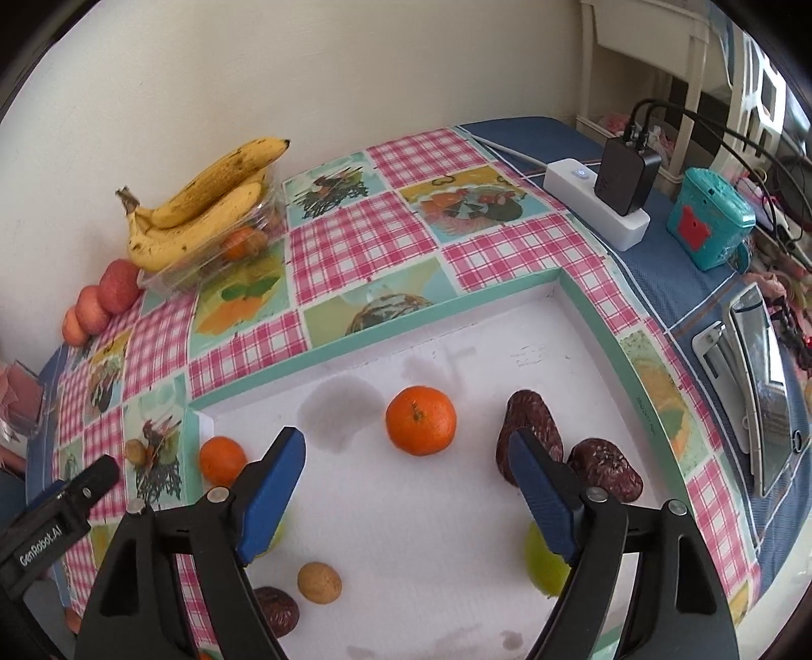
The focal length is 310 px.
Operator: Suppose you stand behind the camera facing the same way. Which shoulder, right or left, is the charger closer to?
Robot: Right.
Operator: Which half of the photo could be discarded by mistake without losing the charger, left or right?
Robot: Left.
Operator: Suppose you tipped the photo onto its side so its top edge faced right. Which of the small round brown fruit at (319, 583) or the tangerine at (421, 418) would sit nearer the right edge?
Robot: The tangerine.
